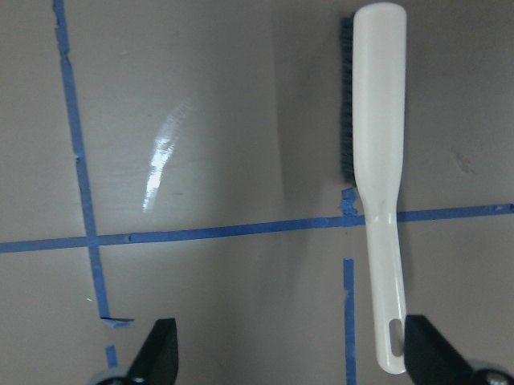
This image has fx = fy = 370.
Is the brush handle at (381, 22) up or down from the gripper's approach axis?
up
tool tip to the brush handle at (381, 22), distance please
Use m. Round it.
0.22
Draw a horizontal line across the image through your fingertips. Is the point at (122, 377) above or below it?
below
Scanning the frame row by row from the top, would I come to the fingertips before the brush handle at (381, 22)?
no
